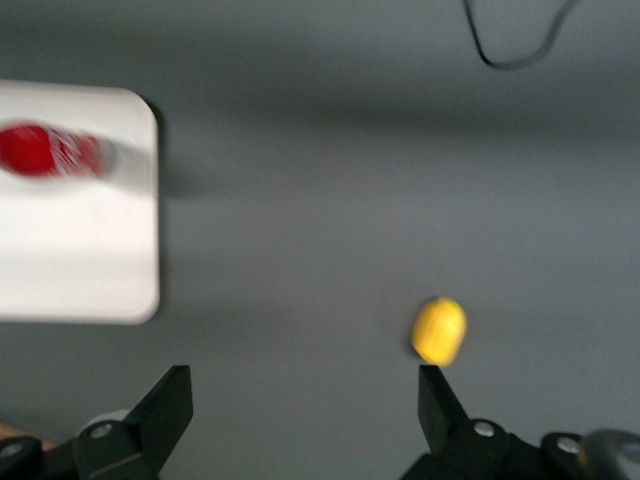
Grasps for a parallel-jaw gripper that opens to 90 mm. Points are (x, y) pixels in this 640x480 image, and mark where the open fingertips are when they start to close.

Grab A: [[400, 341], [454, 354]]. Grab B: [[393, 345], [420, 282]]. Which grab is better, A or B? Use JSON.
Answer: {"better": "A", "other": "misses"}

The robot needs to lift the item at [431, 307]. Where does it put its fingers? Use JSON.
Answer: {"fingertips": [[416, 353], [444, 291]]}

